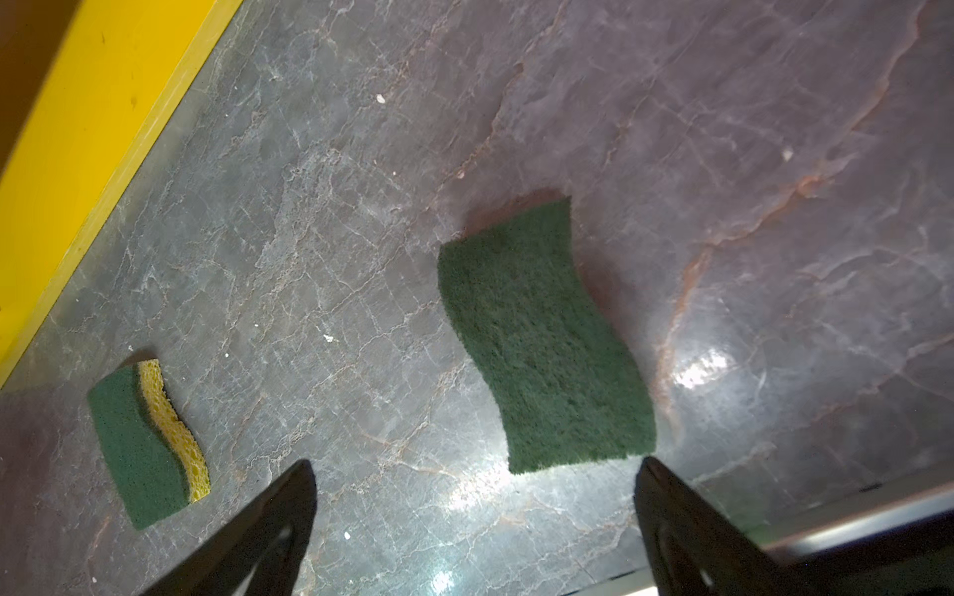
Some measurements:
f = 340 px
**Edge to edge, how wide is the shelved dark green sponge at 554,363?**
6.1 centimeters wide.

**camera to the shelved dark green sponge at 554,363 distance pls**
Roughly 15.2 centimeters from the viewpoint.

